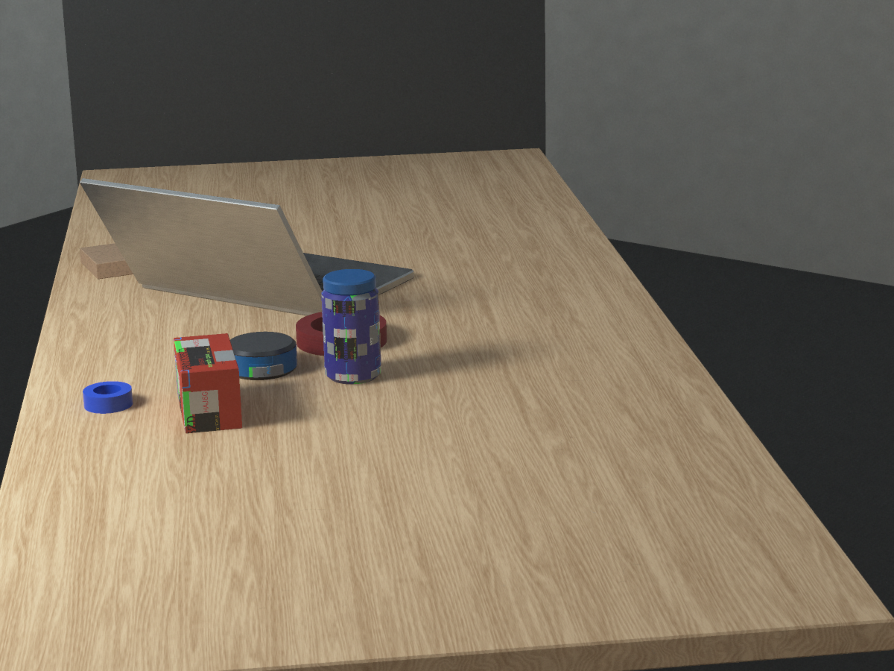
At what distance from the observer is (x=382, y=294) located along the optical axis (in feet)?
8.417

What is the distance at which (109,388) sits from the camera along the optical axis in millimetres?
2192

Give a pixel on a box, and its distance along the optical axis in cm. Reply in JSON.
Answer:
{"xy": [208, 383], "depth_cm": 207.8}

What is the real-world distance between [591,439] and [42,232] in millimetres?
4529

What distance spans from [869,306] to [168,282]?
10.462 feet

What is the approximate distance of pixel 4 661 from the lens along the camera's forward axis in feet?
5.251

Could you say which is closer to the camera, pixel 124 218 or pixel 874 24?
pixel 124 218

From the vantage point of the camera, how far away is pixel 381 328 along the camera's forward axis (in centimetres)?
234.9

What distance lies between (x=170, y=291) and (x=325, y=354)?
0.432m

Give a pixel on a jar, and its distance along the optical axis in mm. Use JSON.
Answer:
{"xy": [351, 326], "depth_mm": 2201}

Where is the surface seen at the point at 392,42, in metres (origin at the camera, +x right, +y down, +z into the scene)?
(-0.093, -0.503, 3.283)

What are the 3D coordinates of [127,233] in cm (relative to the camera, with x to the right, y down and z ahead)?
(-42.4, -13.5, 252.6)

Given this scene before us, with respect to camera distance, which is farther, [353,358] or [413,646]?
[353,358]

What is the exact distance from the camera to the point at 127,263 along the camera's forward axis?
267.1cm

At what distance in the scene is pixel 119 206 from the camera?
248.1 cm

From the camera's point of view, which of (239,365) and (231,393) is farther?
(239,365)

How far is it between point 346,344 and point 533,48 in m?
1.247

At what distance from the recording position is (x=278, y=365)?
224.8cm

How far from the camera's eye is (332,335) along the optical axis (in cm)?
221.2
